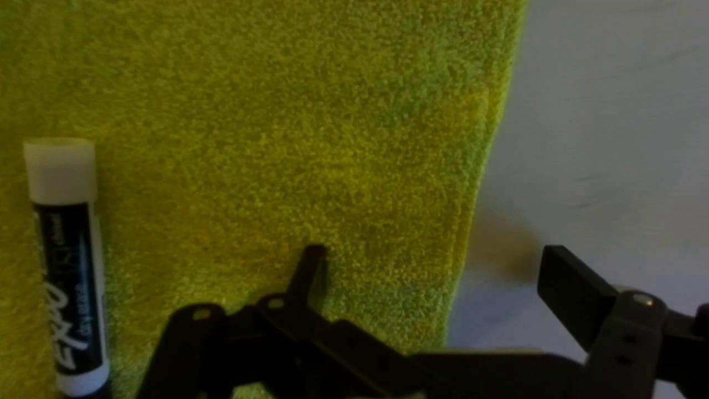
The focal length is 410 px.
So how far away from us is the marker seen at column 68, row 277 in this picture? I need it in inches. 5.5in
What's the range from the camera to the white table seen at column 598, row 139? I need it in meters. 0.151m
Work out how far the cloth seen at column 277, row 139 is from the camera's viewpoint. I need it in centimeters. 14.3cm
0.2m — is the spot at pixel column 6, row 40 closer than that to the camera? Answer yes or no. yes
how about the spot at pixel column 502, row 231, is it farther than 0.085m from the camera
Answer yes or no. yes
